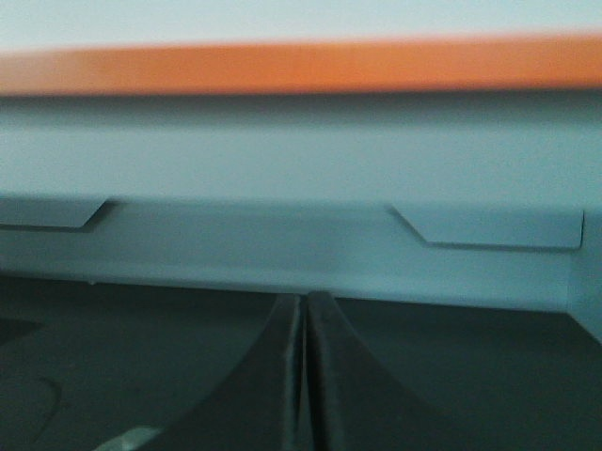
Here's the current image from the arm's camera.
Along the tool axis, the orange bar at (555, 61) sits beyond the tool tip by 0.117m.
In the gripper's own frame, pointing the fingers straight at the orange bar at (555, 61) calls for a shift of 0.114m right and 0.059m up.
